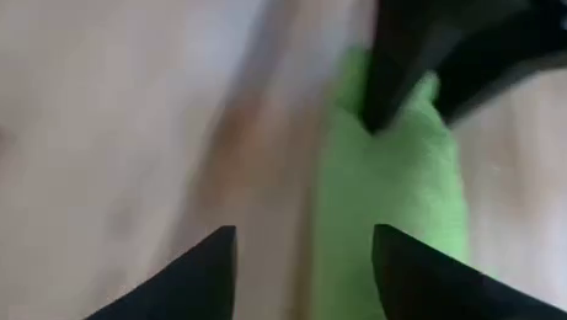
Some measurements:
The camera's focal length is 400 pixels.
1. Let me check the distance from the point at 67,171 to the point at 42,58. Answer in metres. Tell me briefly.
I get 0.047 metres.
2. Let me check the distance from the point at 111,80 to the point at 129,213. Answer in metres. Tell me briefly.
I get 0.054 metres.
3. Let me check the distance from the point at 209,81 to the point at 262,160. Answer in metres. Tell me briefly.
I get 0.041 metres.
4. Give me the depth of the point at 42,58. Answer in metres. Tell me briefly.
Somewhere near 0.144 metres.
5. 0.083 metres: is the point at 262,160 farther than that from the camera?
Yes.
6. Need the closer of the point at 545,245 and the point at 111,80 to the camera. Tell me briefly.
I'd say the point at 111,80.
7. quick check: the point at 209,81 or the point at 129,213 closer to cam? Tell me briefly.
I'd say the point at 129,213.
